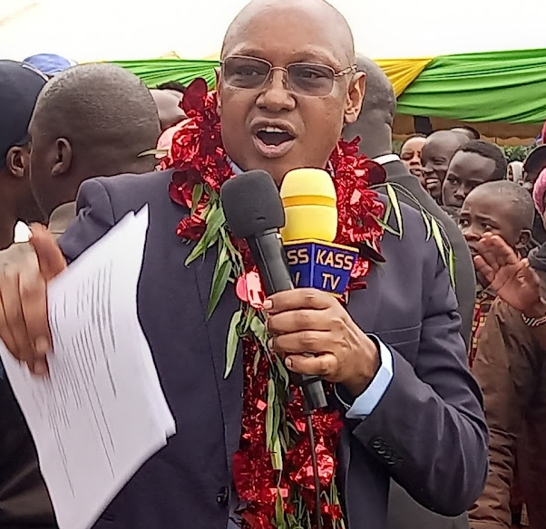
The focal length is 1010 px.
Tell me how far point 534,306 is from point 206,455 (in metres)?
1.46

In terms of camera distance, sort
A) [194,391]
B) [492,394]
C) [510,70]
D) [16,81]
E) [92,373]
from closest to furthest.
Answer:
1. [92,373]
2. [194,391]
3. [16,81]
4. [492,394]
5. [510,70]

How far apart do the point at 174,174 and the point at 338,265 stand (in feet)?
1.48

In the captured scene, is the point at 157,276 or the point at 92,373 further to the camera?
the point at 157,276

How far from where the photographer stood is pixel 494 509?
10.2ft

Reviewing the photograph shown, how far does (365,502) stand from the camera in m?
1.79

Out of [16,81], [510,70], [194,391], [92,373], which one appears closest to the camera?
[92,373]

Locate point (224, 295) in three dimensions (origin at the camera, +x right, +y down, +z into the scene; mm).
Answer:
(-86, 55, 1792)

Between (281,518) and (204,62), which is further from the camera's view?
(204,62)

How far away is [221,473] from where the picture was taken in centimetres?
170

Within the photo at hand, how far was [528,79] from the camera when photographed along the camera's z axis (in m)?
8.70

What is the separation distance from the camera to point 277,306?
1435mm

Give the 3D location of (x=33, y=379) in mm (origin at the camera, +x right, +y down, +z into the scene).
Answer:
(-348, 167, 1478)

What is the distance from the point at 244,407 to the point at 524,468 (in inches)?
75.7

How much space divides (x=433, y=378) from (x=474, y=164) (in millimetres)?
3470

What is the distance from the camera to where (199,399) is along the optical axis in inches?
67.8

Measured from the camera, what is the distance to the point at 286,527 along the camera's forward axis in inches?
69.2

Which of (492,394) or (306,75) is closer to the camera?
(306,75)

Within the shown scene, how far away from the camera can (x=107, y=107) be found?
8.14 ft

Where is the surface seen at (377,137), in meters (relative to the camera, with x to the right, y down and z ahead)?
(0.34, -0.41, 3.23)

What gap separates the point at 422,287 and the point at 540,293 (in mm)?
1113

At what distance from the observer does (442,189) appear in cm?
572

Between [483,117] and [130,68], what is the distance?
3.64 metres
